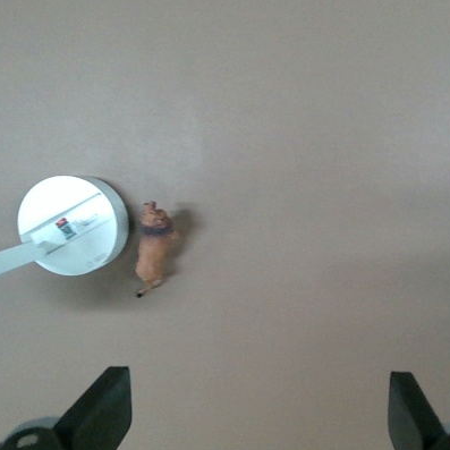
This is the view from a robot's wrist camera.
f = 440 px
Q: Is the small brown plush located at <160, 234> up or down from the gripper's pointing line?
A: Up.
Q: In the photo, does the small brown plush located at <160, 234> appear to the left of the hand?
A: Yes.
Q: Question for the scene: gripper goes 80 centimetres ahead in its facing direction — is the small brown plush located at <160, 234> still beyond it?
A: No.
